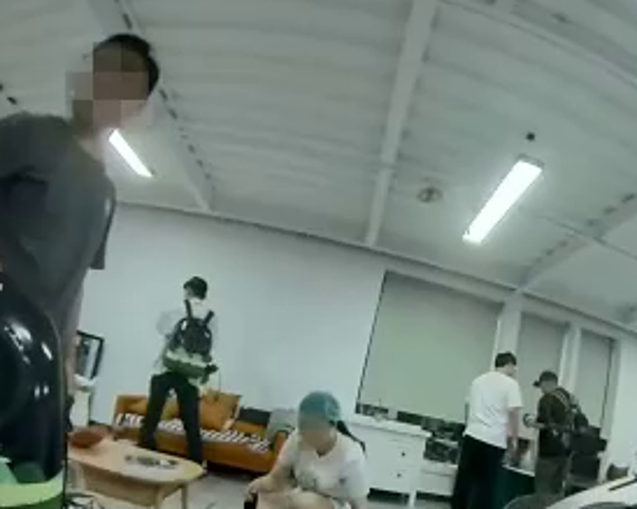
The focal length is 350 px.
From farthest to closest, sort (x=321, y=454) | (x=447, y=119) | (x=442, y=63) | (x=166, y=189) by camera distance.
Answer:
1. (x=166, y=189)
2. (x=447, y=119)
3. (x=442, y=63)
4. (x=321, y=454)

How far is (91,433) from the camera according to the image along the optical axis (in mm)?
1443

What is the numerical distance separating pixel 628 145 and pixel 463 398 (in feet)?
9.925

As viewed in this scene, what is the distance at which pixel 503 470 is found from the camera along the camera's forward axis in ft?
7.582

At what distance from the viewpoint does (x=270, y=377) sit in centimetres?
362.5

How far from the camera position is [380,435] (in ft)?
9.352

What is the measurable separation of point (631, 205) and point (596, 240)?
0.460 meters

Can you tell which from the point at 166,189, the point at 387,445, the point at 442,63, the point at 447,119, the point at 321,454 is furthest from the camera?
the point at 166,189

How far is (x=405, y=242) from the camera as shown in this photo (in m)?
3.942

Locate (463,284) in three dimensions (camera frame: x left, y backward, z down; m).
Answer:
(-1.700, -3.976, 0.293)

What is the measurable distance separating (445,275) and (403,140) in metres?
1.925

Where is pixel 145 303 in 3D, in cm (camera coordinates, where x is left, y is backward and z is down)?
(194.0, -394.8, 44.6)

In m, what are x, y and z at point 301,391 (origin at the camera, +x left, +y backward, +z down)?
(0.228, -3.560, 1.413)

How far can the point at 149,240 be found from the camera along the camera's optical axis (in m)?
4.232

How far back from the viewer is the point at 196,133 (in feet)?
10.816

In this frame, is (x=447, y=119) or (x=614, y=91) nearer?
(x=614, y=91)

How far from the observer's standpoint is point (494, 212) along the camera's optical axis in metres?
2.529

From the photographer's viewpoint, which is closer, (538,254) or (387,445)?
(387,445)

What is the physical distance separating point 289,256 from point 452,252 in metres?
1.831

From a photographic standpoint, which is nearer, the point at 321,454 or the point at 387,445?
the point at 321,454

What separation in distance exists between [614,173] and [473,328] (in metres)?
2.374

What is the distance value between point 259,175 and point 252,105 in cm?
92.2

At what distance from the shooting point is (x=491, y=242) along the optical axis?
347.1 cm
